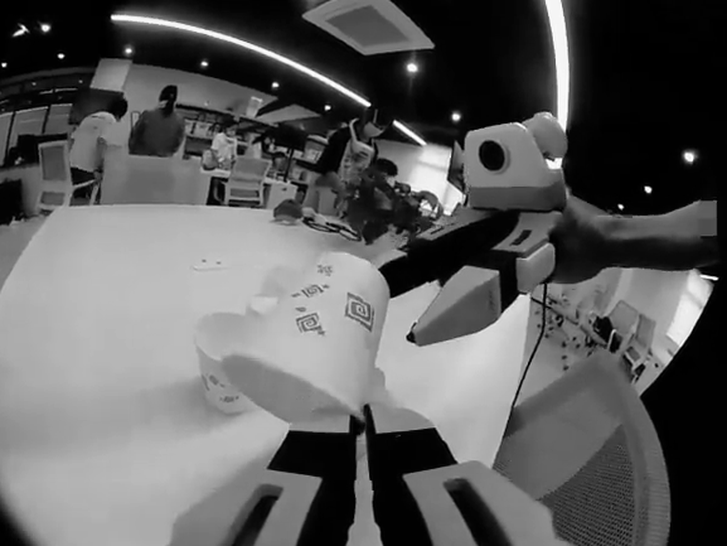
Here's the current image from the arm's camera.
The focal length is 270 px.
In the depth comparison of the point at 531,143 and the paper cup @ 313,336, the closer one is the paper cup @ 313,336.
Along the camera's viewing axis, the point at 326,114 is 5.30 meters out.
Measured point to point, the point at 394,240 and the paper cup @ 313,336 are 0.85 meters apart.
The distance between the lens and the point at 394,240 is 0.93 meters.
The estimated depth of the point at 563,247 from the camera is 0.17 meters.
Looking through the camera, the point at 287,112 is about 4.91 meters away.
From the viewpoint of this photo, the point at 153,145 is 1.47 meters away.
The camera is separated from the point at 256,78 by 4.00 meters.
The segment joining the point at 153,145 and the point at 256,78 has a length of 3.86 meters.
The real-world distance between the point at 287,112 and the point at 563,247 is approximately 6.15 meters.
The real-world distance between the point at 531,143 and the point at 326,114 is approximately 6.33 meters.
